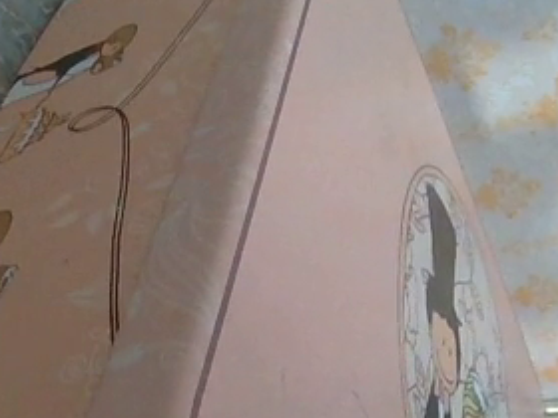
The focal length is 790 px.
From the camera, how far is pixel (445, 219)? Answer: 0.230m
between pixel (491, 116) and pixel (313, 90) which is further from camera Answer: pixel (491, 116)
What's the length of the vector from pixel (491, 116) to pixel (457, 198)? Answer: 0.399m
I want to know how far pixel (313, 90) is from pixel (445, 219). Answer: 0.091m
